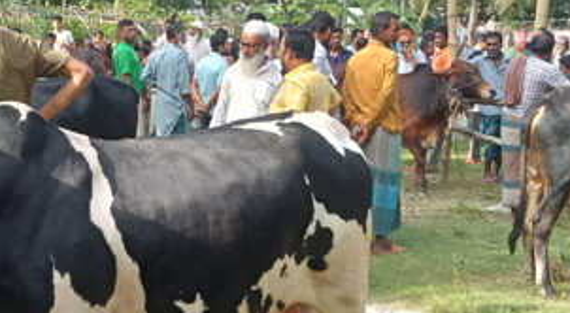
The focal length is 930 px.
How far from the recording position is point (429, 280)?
25.9 ft

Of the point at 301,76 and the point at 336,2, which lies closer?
the point at 301,76

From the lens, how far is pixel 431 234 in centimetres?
969

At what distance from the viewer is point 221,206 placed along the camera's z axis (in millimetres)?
3628

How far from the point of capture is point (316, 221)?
13.1 feet

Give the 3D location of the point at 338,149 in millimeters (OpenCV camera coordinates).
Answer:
(234, -31, 4216)

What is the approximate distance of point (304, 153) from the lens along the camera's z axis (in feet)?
13.3

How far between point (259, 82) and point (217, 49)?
4713mm

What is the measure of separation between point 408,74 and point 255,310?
860 cm

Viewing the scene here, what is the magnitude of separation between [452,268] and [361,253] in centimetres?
433

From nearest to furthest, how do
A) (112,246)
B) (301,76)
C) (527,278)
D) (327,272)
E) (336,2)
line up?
(112,246)
(327,272)
(301,76)
(527,278)
(336,2)

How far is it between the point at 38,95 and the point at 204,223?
470cm

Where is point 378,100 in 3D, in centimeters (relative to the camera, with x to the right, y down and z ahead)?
(81, -49, 832)

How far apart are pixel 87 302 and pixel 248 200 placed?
0.81m

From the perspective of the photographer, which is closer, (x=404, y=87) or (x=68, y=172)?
(x=68, y=172)

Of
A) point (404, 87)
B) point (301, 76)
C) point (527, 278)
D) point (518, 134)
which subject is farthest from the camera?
point (404, 87)

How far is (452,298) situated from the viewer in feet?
23.5

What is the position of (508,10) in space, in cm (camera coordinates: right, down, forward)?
(783, -520, 3395)

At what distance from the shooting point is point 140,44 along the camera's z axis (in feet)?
57.4

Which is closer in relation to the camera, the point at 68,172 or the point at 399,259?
the point at 68,172

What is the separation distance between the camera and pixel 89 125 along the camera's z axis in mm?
8176

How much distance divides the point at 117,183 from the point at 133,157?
7.5 inches

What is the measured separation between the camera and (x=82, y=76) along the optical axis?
4.18m
